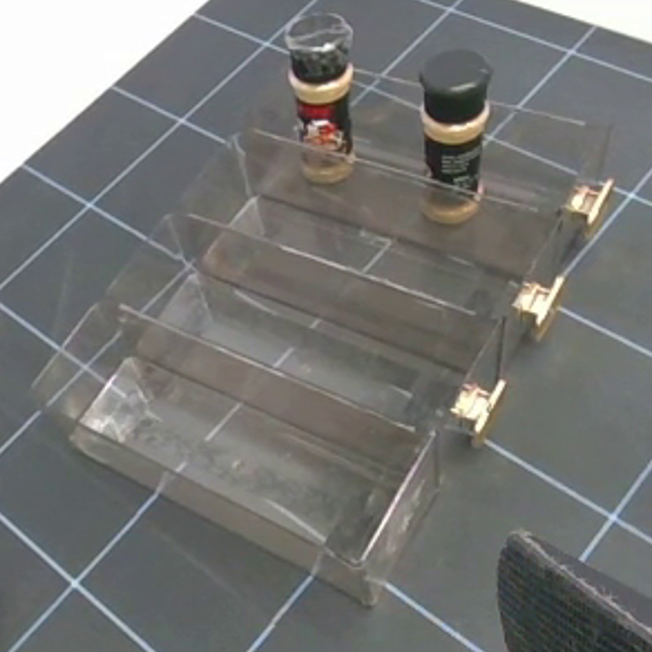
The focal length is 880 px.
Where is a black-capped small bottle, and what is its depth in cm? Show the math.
Position in the image: (456, 77)
Opposite edges: (456, 50), (456, 222)
Span in the image = 222 − 50 = 172 px
Actual span ≈ 10.5 cm
Depth = focal length × actual span / span in the image = 880 × 10.5 / 172 = 53.7 cm
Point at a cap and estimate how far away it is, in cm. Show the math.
Position in the image: (318, 41)
Opposite edges: (319, 14), (319, 81)
Span in the image = 81 − 14 = 67 px
Actual span ≈ 4.2 cm
Depth = focal length × actual span / span in the image = 880 × 4.2 / 67 = 55.2 cm
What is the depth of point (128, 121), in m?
0.702
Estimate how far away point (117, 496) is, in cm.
53.5
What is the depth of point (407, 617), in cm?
46.5
